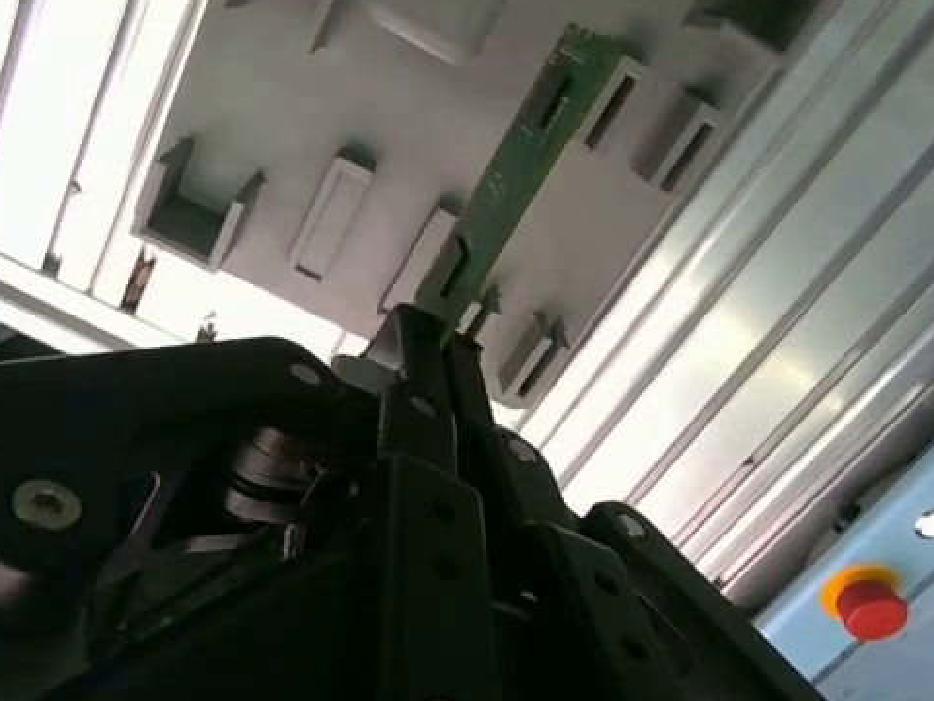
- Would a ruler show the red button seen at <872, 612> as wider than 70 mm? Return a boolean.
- false
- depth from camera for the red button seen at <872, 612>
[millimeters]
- 372 mm
